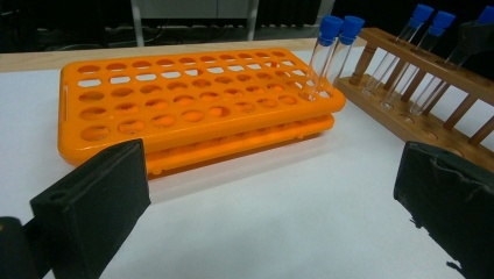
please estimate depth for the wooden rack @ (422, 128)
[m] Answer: ~0.292 metres
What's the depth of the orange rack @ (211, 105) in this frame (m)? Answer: ~0.211 metres
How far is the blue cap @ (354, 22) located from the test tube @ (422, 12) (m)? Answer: ~0.116 metres
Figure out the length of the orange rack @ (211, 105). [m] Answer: ~0.239 metres
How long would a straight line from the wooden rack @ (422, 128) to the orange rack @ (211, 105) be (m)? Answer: ~0.248 metres
